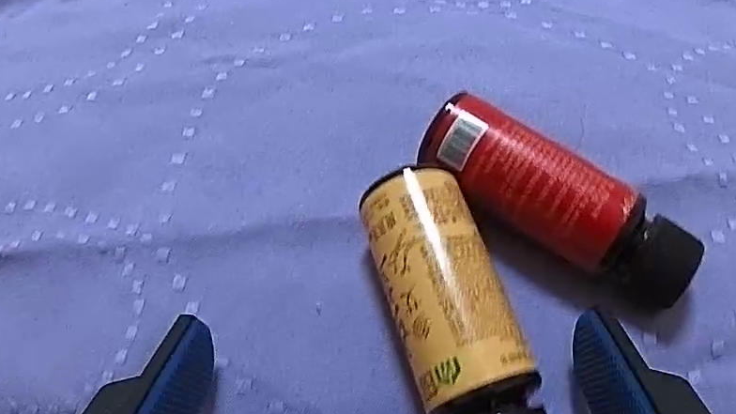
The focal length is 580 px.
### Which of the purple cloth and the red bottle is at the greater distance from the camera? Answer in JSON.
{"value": "purple cloth"}

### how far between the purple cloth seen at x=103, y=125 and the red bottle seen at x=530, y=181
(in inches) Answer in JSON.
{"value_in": 4.9}

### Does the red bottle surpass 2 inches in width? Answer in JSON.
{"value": false}

